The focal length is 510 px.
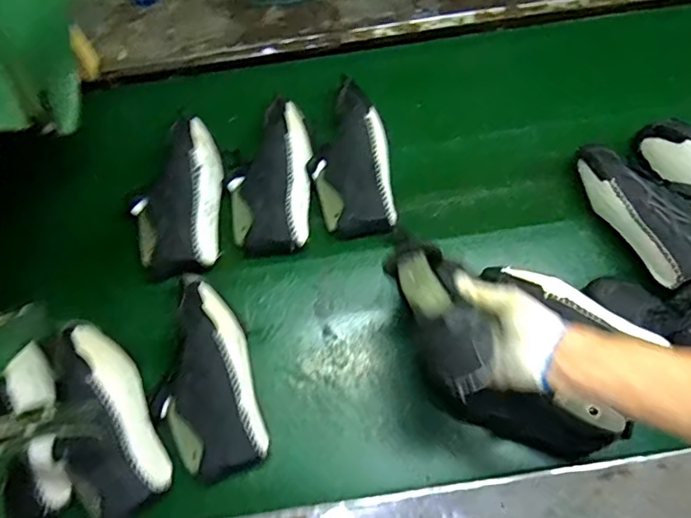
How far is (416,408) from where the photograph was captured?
768 millimetres

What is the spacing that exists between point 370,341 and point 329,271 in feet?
0.434

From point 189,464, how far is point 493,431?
43.3cm

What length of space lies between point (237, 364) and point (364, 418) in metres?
0.207

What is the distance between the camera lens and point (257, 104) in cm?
94.7

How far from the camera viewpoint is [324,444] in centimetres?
75.6

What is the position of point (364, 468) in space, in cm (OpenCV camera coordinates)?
(2.7, 30.3, 74.4)

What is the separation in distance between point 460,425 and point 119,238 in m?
0.672

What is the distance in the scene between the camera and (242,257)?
2.795ft

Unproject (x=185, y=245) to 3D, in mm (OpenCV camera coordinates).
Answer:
(-247, -21, 791)

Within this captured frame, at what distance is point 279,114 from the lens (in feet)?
2.723

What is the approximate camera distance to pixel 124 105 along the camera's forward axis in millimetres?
993

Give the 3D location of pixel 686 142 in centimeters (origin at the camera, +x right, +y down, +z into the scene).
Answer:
(51.8, -17.7, 78.0)

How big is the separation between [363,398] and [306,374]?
94 mm

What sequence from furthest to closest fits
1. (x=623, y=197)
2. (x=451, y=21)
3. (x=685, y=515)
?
(x=451, y=21) → (x=623, y=197) → (x=685, y=515)

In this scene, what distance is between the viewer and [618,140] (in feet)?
3.338

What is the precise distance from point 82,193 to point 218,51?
0.361 m

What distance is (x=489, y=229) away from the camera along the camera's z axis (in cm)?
85.6

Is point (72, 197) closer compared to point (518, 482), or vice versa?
point (518, 482)

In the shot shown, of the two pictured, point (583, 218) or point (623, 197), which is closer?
point (623, 197)

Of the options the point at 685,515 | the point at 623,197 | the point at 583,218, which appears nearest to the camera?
the point at 685,515

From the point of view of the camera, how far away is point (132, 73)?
0.960 metres

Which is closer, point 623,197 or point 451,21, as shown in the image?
point 623,197
